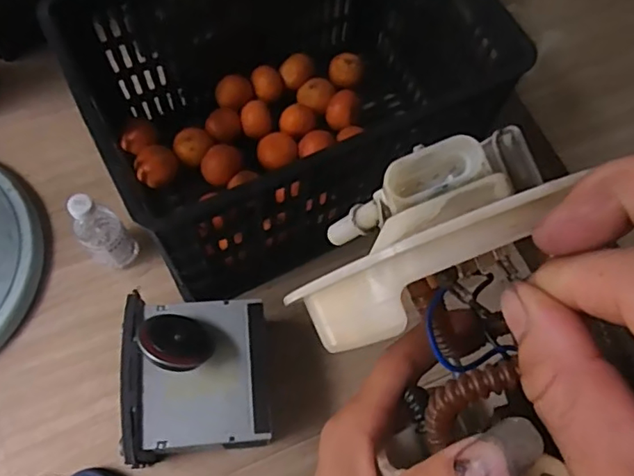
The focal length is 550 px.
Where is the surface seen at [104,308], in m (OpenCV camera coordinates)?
(-0.309, 0.106, 0.776)

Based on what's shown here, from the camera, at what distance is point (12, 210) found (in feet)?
2.640

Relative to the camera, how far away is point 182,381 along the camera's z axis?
62.9cm

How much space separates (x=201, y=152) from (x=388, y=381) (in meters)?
0.677

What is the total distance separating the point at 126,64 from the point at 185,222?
327mm

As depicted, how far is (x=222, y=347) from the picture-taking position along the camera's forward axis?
653mm

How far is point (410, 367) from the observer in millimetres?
233

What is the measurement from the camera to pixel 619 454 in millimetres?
132

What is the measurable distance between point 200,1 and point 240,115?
0.534ft

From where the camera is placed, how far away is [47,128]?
0.879 meters

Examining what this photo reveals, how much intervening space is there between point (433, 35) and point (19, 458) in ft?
2.654

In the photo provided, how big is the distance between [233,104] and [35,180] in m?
0.340

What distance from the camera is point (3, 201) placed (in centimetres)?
80.5

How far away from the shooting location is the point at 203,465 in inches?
27.72

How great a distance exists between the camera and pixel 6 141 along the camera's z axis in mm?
871

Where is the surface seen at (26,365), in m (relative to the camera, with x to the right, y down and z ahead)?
(-0.408, 0.182, 0.738)

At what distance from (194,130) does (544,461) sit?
30.50 inches

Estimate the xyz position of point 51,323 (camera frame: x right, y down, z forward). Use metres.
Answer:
(-0.384, 0.127, 0.766)
